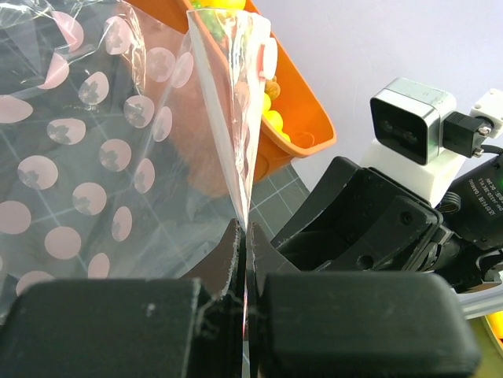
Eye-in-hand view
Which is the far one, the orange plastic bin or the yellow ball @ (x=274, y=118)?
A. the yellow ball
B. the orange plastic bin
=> B
